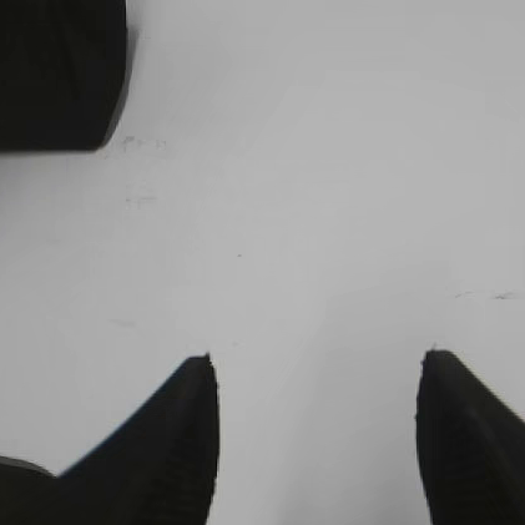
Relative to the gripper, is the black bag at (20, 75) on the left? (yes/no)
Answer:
Yes
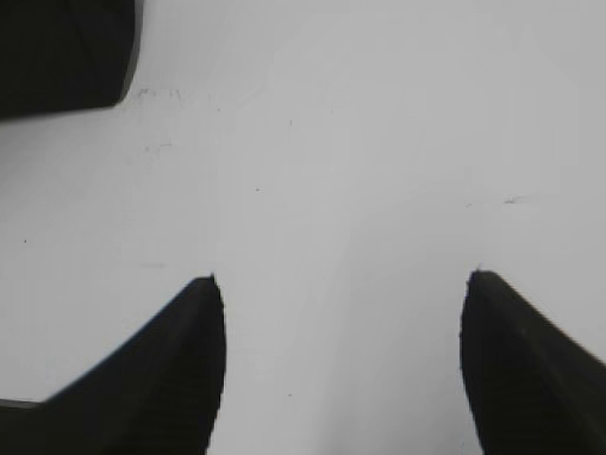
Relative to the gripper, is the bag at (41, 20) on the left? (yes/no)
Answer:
Yes
